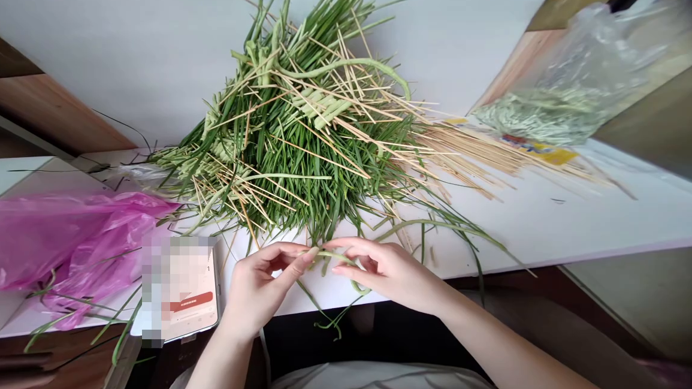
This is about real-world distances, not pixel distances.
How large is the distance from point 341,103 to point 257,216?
0.291 m

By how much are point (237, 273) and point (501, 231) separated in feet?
1.341

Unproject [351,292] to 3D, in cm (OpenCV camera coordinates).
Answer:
(0.6, 18.3, 26.1)

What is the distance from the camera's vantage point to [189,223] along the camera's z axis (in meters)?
0.342

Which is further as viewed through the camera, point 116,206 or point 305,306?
point 116,206

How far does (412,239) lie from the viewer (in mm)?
334

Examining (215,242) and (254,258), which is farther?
(215,242)

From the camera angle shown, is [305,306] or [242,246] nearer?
[305,306]

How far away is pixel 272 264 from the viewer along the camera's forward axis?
227mm

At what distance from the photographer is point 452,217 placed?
37.1 cm

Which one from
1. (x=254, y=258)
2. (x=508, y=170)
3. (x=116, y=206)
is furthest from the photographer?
(x=508, y=170)

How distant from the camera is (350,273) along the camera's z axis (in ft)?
0.684

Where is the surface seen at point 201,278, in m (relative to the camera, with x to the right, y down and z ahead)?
(-0.214, 0.165, 0.252)

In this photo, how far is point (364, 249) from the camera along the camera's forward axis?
21.4 centimetres

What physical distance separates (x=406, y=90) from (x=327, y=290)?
0.426 meters

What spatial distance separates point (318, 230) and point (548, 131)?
631 millimetres

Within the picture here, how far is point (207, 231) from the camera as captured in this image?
0.321 metres

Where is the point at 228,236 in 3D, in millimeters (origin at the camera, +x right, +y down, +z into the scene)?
(-210, 99, 315)

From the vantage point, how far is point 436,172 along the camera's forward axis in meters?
0.464

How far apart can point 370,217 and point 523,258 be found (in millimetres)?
236

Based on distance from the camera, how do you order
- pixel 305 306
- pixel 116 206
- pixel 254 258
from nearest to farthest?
pixel 254 258 → pixel 305 306 → pixel 116 206

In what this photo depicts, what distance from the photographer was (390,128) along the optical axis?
0.392 m

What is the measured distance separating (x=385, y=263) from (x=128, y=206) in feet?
1.508
